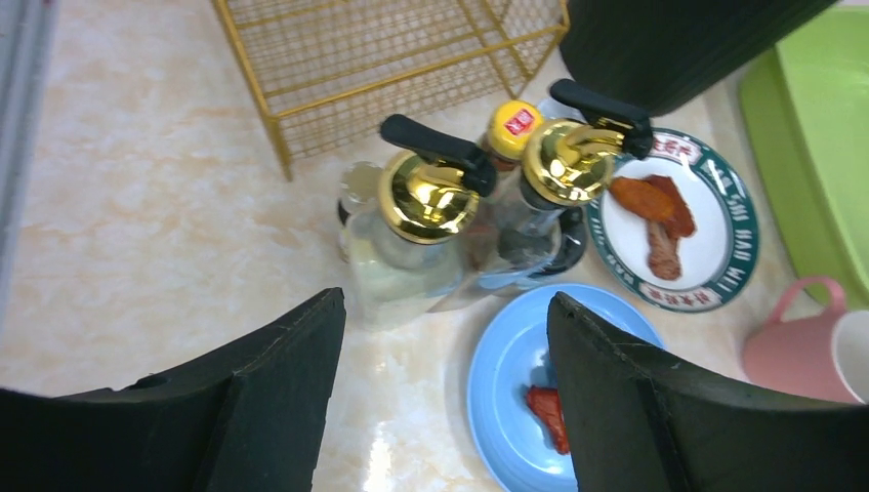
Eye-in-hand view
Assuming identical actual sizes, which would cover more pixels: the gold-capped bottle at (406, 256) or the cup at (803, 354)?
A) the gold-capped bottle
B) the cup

A

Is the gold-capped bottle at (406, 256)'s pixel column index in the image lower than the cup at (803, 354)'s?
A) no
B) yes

B

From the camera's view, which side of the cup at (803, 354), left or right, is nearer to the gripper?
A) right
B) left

B

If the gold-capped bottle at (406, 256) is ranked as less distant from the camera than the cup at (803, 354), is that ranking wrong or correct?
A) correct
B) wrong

A

